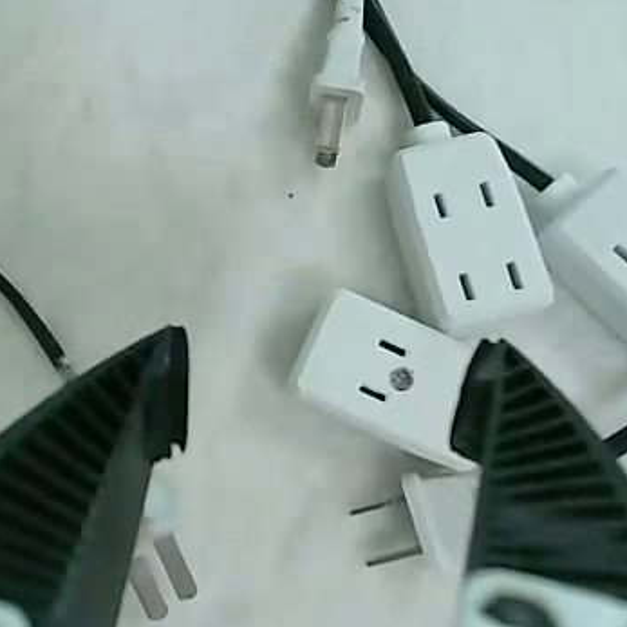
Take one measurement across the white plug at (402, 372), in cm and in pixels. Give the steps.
Actual size ≈ 2.8 cm
Endpoints: (374, 434), (424, 328)
Apparent size = √((424 - 374)² + (434 - 328)²) = 117 px
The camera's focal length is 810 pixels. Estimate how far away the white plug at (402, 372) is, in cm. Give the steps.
Depth = focal length · actual size / apparent size = 810 · 2.8 / 117 = 19.4 cm
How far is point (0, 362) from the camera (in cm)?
22.1
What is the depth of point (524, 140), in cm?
22.5
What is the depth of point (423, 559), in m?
0.202
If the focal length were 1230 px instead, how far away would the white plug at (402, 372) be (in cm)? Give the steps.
Depth = focal length · actual size / apparent size = 1230 · 2.8 / 117 = 29.4 cm
